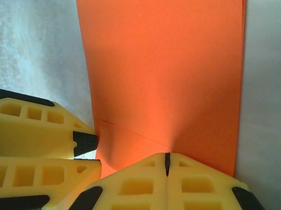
the creased orange paper sheet at [157, 54] ahead of fingertips along the tool axis	1.8cm.
the creased orange paper sheet at [157, 54] offset left or right of the fingertips	0.5cm to the left.
